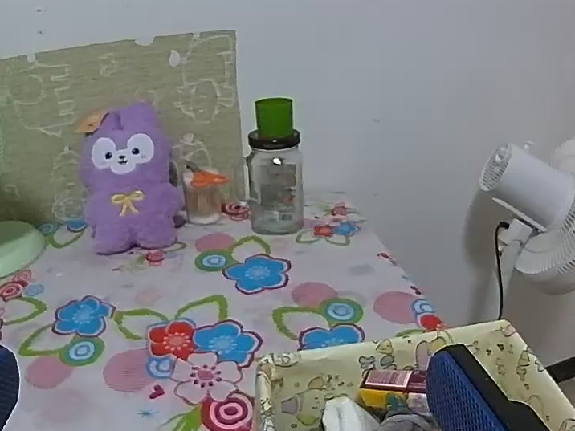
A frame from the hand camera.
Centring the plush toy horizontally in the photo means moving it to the right.
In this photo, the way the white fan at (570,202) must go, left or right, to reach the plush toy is left.
